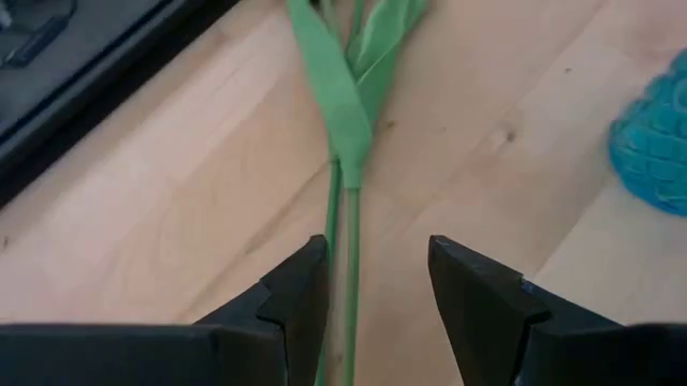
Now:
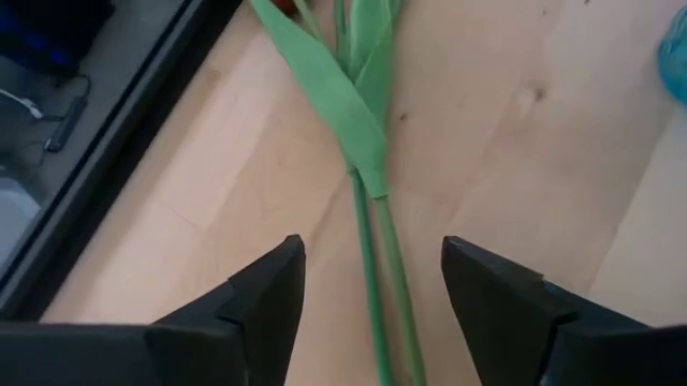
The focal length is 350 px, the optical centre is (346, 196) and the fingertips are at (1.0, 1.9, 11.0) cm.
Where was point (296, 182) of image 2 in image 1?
[278, 159]
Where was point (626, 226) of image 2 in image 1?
[553, 259]
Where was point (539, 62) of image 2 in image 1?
[516, 110]
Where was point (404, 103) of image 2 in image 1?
[394, 113]
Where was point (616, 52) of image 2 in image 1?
[580, 119]
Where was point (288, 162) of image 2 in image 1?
[275, 138]
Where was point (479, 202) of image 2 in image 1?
[438, 214]
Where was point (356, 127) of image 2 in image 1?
[348, 122]
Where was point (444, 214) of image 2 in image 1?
[406, 218]
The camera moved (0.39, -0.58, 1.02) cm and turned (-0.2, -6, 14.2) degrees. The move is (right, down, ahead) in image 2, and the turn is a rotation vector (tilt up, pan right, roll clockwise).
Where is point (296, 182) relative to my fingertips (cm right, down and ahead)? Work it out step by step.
Match in image 1: (278, 159)
Lens distortion: small
Without the rotation = (278, 159) rotated by (0.2, 6, -14.2) degrees = (308, 171)
Parallax in x = 308 - 296 = 12 px
Pixels from centre = 308 - 346 = -38 px
Depth = (focal length * move right - pixels from centre * move ahead) / parallax = (350 * 0.39 - (-38) * 1.02) / 12 = (136.5 - (-38.76)) / 12 = 175.26 / 12 = 14.6 cm
Right of the camera = (x - centre x) * depth / focal length = (296 - 346) * 14.6 / 350 = -2.1 cm
Down from the camera = (y - centre y) * depth / focal length = (182 - 196) * 14.6 / 350 = -0.6 cm
Offset = (right, down, depth) - fingertips = (-2.1, -0.6, 14.6) - (1.0, 1.9, 11.0) = (-3.1, -2.5, 3.6) cm
Between the fingers? no
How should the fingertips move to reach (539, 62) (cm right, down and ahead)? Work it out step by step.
Match in image 1: (516, 110)
Lens distortion: small
Without the rotation = (516, 110) rotated by (0.2, 6, -14.2) degrees = (535, 58)
Parallax in x = 535 - 539 = -4 px, too small to triangulate
Depth by eye ~ 13.3 cm
Right of the camera = (x - centre x) * depth / focal length = (539 - 346) * 13.3 / 350 = 7.3 cm
Down from the camera = (y - centre y) * depth / focal length = (62 - 196) * 13.3 / 350 = -5.1 cm
Offset = (right, down, depth) - fingertips = (7.3, -5.1, 13.3) - (1.0, 1.9, 11.0) = (6.3, -7.0, 2.3) cm
Between the fingers? no
